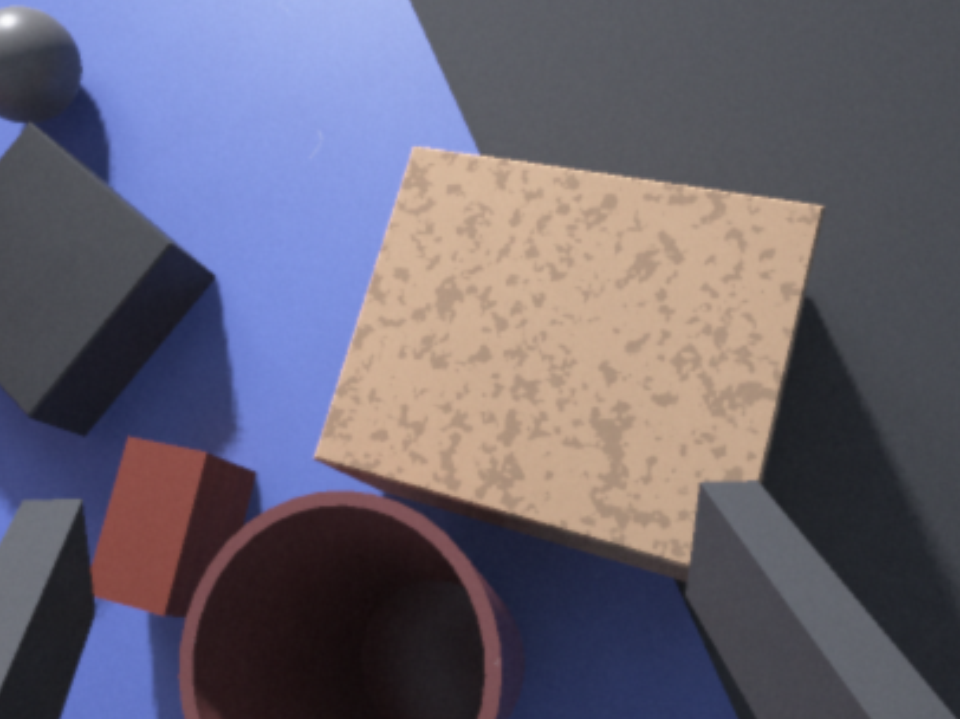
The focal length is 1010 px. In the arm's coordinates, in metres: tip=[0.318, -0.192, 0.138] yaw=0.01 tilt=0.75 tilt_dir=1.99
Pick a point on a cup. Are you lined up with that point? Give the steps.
Cup: at (346, 670)
Where the gripper would land, going straight down: (453, 566)
Offset right in the image ≈ -0.043 m
Offset up in the image ≈ -0.020 m
Image right, in the arm's axes = (cos(yaw), sin(yaw)) = (cos(0.01), sin(0.01)) = (1.000, 0.010)
Image up, in the arm's axes = (-sin(yaw), cos(yaw)) = (-0.010, 1.000)
Move = offset right × image right + offset up × image up = -0.043 × (1.000, 0.010) + (-0.020) × (-0.010, 1.000) = (-0.043, -0.020) m
Goal = tip + move = (0.318, -0.192) + (-0.043, -0.020) = (0.275, -0.212) m
Distance to move = √((-0.043)² + (-0.020)²) = 0.047 m
Lined up (within 0.02 m)? 0.047 ≥ 0.02, so no
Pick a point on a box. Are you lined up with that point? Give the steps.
Box: at (571, 351)
Where the gripper would land, going straight down: (453, 566)
Offset right in the image ≈ 0.026 m
Offset up in the image ≈ 0.047 m
Image right, in the arm's axes = (cos(yaw), sin(yaw)) = (cos(0.01), sin(0.01)) = (1.000, 0.010)
Image up, in the arm's axes = (-sin(yaw), cos(yaw)) = (-0.010, 1.000)
Move = offset right × image right + offset up × image up = 0.026 × (1.000, 0.010) + 0.047 × (-0.010, 1.000) = (0.026, 0.047) m
Goal = tip + move = (0.318, -0.192) + (0.026, 0.047) = (0.344, -0.145) m
Distance to move = √(0.026² + 0.047²) = 0.054 m
Lined up (within 0.02 m)? 0.054 ≥ 0.02, so no
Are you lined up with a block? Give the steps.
Block: at (166, 526)
Where the gripper would land, going straight down: (453, 566)
Offset right in the image ≈ -0.086 m
Offset up in the image ≈ 0.018 m
Image right, in the arm's axes = (cos(yaw), sin(yaw)) = (cos(0.01), sin(0.01)) = (1.000, 0.010)
Image up, in the arm's axes = (-sin(yaw), cos(yaw)) = (-0.010, 1.000)
Move = offset right × image right + offset up × image up = -0.086 × (1.000, 0.010) + 0.018 × (-0.010, 1.000) = (-0.086, 0.017) m
Goal = tip + move = (0.318, -0.192) + (-0.086, 0.017) = (0.232, -0.175) m
Distance to move = √((-0.086)² + 0.017²) = 0.088 m
Lined up (within 0.02 m)? 0.088 ≥ 0.02, so no
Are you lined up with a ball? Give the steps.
Ball: at (22, 65)
Where the gripper would land, going straight down: (453, 566)
Offset right in the image ≈ -0.144 m
Offset up in the image ≈ 0.173 m
Image right, in the arm's axes = (cos(yaw), sin(yaw)) = (cos(0.01), sin(0.01)) = (1.000, 0.010)
Image up, in the arm's axes = (-sin(yaw), cos(yaw)) = (-0.010, 1.000)
Move = offset right × image right + offset up × image up = -0.144 × (1.000, 0.010) + 0.173 × (-0.010, 1.000) = (-0.146, 0.172) m
Goal = tip + move = (0.318, -0.192) + (-0.146, 0.172) = (0.172, -0.020) m
Distance to move = √((-0.146)² + 0.172²) = 0.226 m
Lined up (within 0.02 m)? 0.226 ≥ 0.02, so no
